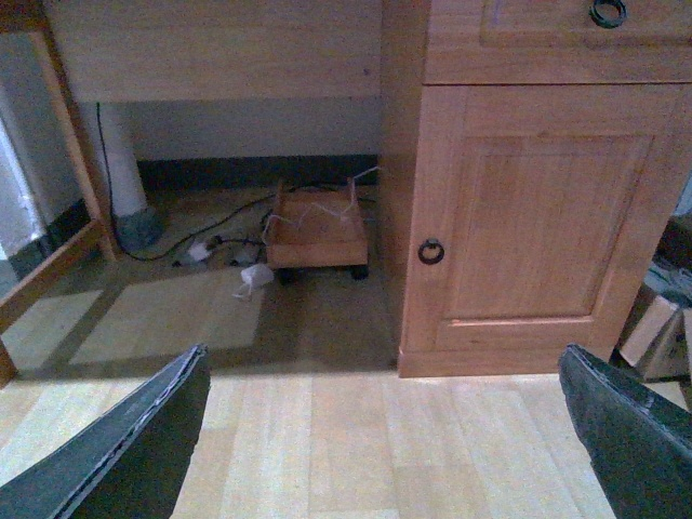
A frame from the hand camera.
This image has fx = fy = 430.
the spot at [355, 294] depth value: 109.5 cm
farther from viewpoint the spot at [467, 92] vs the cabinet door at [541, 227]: the cabinet door at [541, 227]
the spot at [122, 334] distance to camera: 97.2 cm
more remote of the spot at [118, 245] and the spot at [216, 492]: the spot at [118, 245]
